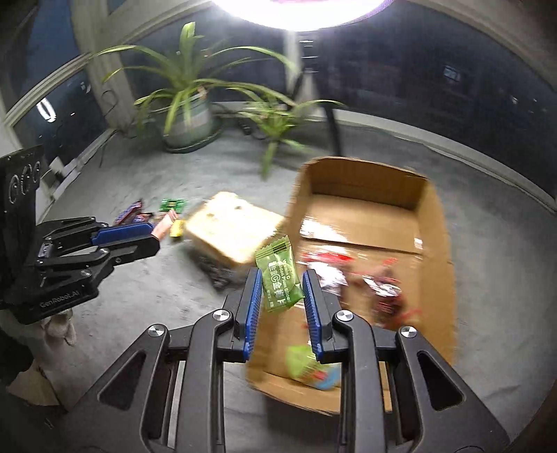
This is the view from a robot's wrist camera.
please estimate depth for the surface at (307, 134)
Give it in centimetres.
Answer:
I'd estimate 40.6 cm.
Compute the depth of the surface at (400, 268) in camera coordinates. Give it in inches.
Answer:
The camera is 8.7 in from the surface at (400, 268).
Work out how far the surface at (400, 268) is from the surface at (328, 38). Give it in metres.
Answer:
It comes to 0.432 m.
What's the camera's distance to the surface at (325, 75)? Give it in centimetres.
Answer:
That's 38.0 cm.
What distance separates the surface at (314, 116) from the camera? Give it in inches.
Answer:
17.3 in.
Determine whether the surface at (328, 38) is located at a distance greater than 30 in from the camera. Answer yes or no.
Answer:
No
